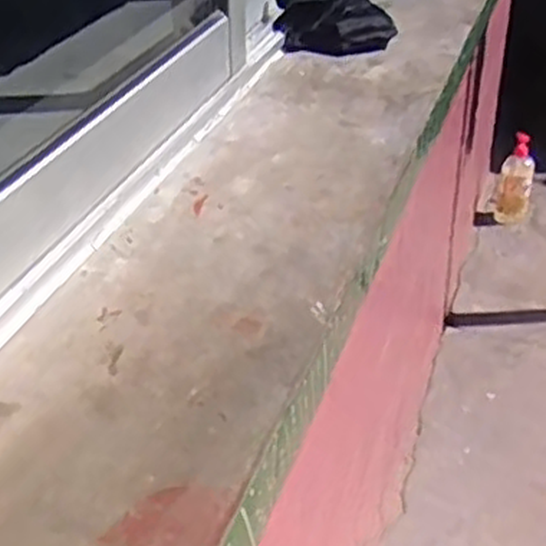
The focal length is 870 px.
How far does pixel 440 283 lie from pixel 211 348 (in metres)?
1.565

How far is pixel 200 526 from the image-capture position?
0.470 m

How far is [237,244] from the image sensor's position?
70.5cm

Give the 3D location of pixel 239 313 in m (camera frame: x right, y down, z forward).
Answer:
(-0.024, 0.029, 0.628)

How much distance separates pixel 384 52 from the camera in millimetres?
1078

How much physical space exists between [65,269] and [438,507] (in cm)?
122.1

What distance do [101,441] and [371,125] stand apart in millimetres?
506

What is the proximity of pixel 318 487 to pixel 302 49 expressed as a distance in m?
0.891

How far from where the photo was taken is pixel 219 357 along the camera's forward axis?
1.929 ft

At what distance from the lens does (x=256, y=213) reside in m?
0.747

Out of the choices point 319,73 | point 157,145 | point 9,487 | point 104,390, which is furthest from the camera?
point 319,73

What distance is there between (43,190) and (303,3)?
0.565 m

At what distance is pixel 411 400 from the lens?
1864 millimetres

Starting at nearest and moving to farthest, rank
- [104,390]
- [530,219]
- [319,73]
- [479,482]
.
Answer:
1. [104,390]
2. [319,73]
3. [479,482]
4. [530,219]

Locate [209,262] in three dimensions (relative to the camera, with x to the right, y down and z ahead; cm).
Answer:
(-5.1, -0.8, 68.8)

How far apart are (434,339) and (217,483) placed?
1.601 meters

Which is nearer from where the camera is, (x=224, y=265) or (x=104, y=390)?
(x=104, y=390)

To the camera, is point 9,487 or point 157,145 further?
point 157,145

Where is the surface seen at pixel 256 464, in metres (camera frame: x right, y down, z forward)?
(-0.010, 0.112, 0.510)

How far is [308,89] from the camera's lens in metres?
0.998

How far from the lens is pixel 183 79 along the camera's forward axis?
0.835 metres

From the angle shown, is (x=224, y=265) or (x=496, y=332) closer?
(x=224, y=265)

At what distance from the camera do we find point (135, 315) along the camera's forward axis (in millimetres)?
617
